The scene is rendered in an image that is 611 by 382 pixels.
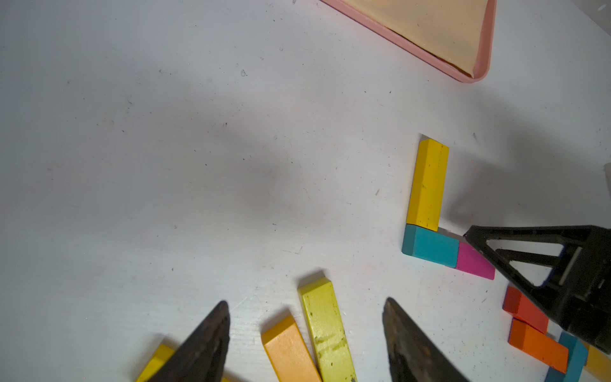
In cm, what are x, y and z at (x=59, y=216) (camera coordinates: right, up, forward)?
(-16.7, -1.9, 14.6)

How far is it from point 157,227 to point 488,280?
0.357 metres

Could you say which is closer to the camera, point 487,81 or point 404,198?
point 404,198

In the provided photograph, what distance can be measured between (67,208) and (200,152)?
92 mm

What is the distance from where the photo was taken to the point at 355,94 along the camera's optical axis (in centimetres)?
22.4

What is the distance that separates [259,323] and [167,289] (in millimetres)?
76

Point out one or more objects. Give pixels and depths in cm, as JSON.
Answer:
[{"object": "yellow-green block", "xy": [325, 330], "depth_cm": 18.0}, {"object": "amber block", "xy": [287, 350], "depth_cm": 17.0}]

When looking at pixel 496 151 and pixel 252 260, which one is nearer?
pixel 252 260

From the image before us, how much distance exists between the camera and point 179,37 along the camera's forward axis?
178 millimetres

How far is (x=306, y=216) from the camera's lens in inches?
7.78

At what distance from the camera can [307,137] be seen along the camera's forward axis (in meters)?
0.204

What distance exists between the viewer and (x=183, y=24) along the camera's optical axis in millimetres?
180

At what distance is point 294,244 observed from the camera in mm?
192

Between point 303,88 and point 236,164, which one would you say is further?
point 303,88

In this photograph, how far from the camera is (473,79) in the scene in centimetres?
26.2

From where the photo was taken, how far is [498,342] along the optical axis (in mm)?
255

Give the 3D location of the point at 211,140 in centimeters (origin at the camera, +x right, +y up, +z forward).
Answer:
(-7.8, 3.7, 17.9)

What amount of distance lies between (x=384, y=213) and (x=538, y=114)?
1.009 ft
